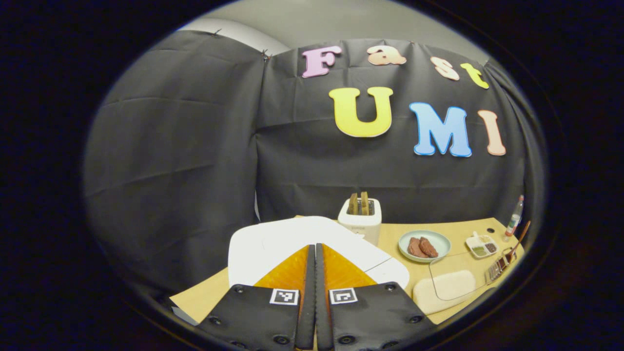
* **the green plate at 423,245 distance to camera (meters):** 0.394
* **farther from camera (the white toaster at 360,219 vs the surface at 191,128):** surface at 191,128
* **more distant of the surface at 340,173 / the surface at 354,204:** surface at 340,173
* **viewer distance to the surface at 256,167 (meters):** 1.046
* **the surface at 442,189 depth value (meters):** 0.569
* **estimated depth of the surface at 222,135 (meters):** 0.778
* **the surface at 273,211 depth value (meters):** 1.015
* **the surface at 273,211 to the green plate at 423,245 straight line (meters):** 0.904
